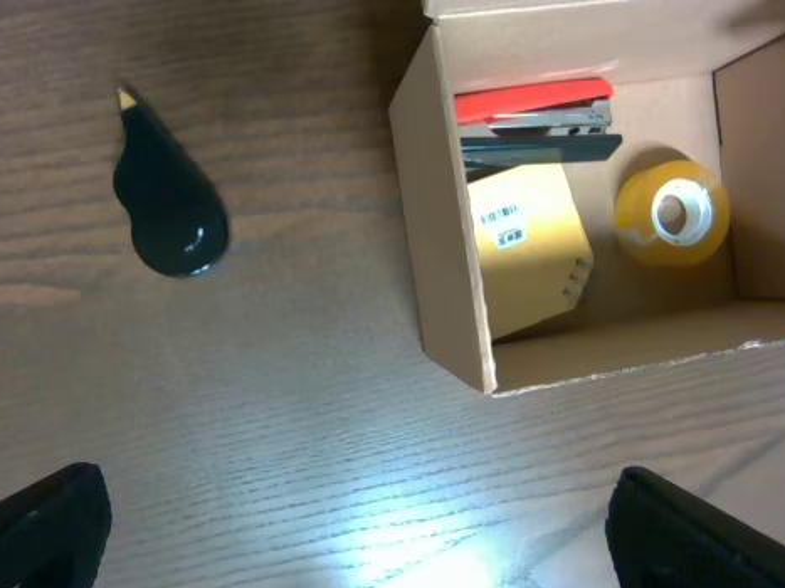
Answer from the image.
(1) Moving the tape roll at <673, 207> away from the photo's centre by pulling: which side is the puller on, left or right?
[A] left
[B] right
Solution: B
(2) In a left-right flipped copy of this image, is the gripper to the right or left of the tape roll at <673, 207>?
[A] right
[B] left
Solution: A
